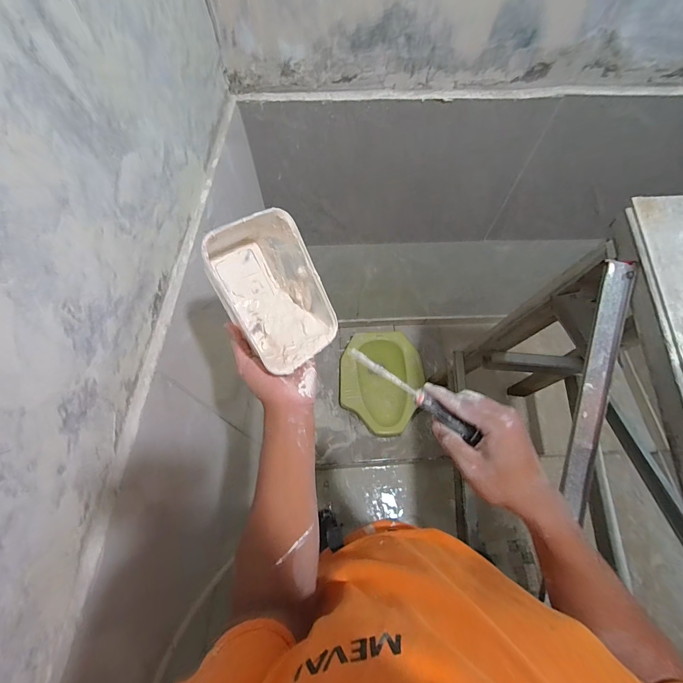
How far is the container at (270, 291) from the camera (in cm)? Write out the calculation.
Opposite edges: (237, 220), (302, 366)
Actual span across the line of sight ~ 19.9 cm
Span in the image = sqrt((302 - 237)**2 + (366 - 220)**2) = 160 px
Focal length ~ 350 px
Depth = focal length * actual span / span in the image = 350 * 19.9 / 160 = 43.5 cm
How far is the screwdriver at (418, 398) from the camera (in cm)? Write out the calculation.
Opposite edges: (352, 348), (480, 442)
Actual span across the line of sight ~ 17.8 cm
Span in the image = sqrt((480 - 352)**2 + (442 - 348)**2) = 159 px
Depth = focal length * actual span / span in the image = 350 * 17.8 / 159 = 39.2 cm
